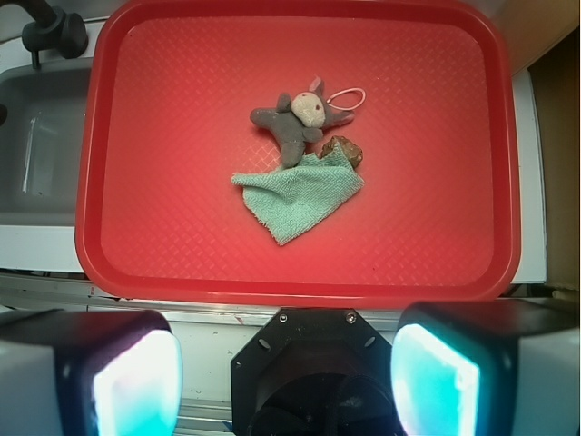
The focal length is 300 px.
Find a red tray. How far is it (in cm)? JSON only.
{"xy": [507, 182], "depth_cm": 26.5}
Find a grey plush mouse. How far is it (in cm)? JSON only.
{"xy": [292, 123], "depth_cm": 25.7}
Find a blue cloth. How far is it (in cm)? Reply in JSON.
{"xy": [305, 194], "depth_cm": 26.9}
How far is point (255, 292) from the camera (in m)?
0.269
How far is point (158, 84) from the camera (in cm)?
29.3
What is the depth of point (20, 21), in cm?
29.4
